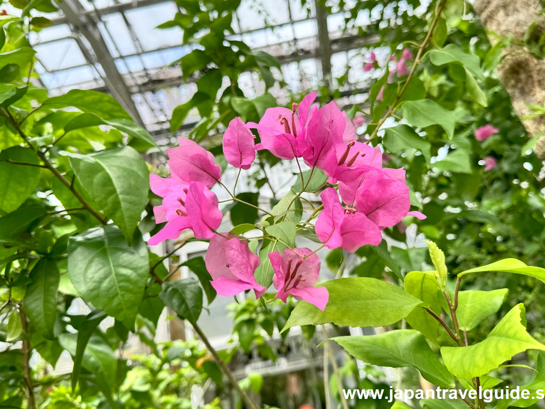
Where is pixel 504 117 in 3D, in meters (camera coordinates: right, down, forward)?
(0.83, -0.31, 1.38)

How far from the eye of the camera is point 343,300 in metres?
0.31

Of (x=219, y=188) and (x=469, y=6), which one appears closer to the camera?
(x=469, y=6)

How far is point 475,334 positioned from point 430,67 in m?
0.83

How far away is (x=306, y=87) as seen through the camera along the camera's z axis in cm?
435

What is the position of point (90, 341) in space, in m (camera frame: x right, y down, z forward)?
(-0.32, 0.24, 0.69)

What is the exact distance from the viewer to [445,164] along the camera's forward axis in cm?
81

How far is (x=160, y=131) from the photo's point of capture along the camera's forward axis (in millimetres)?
5654

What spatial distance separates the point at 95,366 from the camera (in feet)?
2.04

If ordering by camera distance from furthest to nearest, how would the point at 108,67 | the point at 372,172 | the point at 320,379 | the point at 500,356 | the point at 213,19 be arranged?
the point at 108,67, the point at 320,379, the point at 213,19, the point at 372,172, the point at 500,356

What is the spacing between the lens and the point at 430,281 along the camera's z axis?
0.37 metres

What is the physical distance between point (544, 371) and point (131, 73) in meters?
5.19

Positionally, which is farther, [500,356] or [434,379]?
[434,379]

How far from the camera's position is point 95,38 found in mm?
4183

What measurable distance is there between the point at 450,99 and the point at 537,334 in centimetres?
85

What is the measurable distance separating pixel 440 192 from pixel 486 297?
35.1 inches

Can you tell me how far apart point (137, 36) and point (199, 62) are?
413 cm

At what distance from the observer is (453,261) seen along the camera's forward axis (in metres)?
1.54

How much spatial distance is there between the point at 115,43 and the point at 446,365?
5.00 meters

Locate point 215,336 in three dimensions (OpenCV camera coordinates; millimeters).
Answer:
(-616, 1438, 4195)

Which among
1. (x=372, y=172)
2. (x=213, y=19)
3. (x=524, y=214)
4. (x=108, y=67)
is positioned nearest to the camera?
(x=372, y=172)

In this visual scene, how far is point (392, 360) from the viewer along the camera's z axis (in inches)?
13.3

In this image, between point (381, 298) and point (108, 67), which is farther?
point (108, 67)
